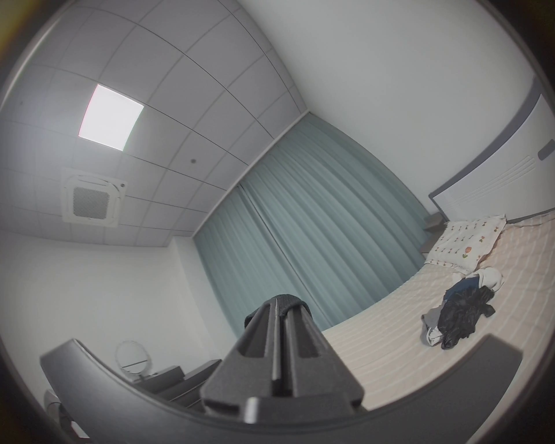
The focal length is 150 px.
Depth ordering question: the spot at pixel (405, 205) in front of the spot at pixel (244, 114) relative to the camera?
yes
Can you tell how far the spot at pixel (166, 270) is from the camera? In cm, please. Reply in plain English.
The spot at pixel (166, 270) sits about 242 cm away.
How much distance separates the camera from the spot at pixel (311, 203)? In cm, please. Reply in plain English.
Roughly 191 cm.
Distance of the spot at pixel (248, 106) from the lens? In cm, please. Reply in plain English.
The camera is 158 cm from the spot at pixel (248, 106).
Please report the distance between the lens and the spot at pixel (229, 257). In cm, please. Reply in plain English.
The depth is 246 cm.
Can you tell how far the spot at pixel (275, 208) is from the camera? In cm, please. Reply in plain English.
Roughly 214 cm from the viewpoint.
